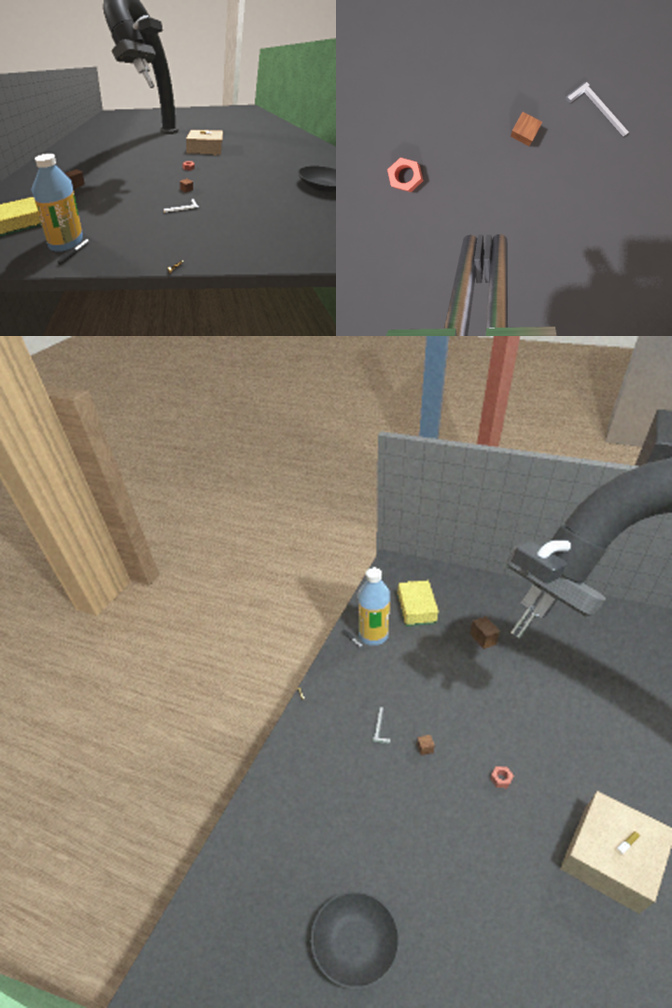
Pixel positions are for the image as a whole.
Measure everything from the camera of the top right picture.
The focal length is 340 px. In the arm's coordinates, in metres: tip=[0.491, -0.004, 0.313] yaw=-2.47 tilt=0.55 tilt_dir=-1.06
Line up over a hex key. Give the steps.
Hex key: at (598, 103)
Going straight down, the gripper lands at: (482, 234)
Offset right in the picture ≈ 0.141 m
Offset up in the picture ≈ 0.148 m
Picture right, in the arm's axes = (cos(yaw), sin(yaw)) = (cos(-2.47), sin(-2.47)) = (-0.783, -0.622)
Picture up, in the arm's axes = (-sin(yaw), cos(yaw)) = (0.622, -0.783)
Move = offset right * picture right + offset up * picture up = 0.141 * (-0.783, -0.622) + 0.148 * (0.622, -0.783) = (-0.018, -0.204) m
Target = tip + move = (0.491, -0.004) + (-0.018, -0.204) = (0.473, -0.208) m
Distance to move = sqrt((-0.018)^2 + (-0.204)^2) = 0.205 m
Lined up to begin with (within 0.02 m)? 0.205 >= 0.02, so no
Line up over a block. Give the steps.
Block: at (525, 129)
Going straight down, the gripper lands at: (482, 234)
Offset right in the picture ≈ 0.050 m
Offset up in the picture ≈ 0.112 m
Picture right, in the arm's axes = (cos(yaw), sin(yaw)) = (cos(-2.47), sin(-2.47)) = (-0.783, -0.622)
Picture up, in the arm's axes = (-sin(yaw), cos(yaw)) = (0.622, -0.783)
Move = offset right * picture right + offset up * picture up = 0.050 * (-0.783, -0.622) + 0.112 * (0.622, -0.783) = (0.031, -0.119) m
Target = tip + move = (0.491, -0.004) + (0.031, -0.119) = (0.522, -0.123) m
Distance to move = sqrt(0.031^2 + (-0.119)^2) = 0.123 m
Lined up to begin with (within 0.02 m)? 0.123 >= 0.02, so no
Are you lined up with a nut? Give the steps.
Nut: at (398, 168)
Going straight down, the gripper lands at: (482, 234)
Offset right in the picture ≈ -0.090 m
Offset up in the picture ≈ 0.073 m
Picture right, in the arm's axes = (cos(yaw), sin(yaw)) = (cos(-2.47), sin(-2.47)) = (-0.783, -0.622)
Picture up, in the arm's axes = (-sin(yaw), cos(yaw)) = (0.622, -0.783)
Move = offset right * picture right + offset up * picture up = -0.090 * (-0.783, -0.622) + 0.073 * (0.622, -0.783) = (0.116, -0.001) m
Target = tip + move = (0.491, -0.004) + (0.116, -0.001) = (0.607, -0.005) m
Distance to move = sqrt(0.116^2 + (-0.001)^2) = 0.116 m
Lined up (within 0.02 m)? 0.116 >= 0.02, so no
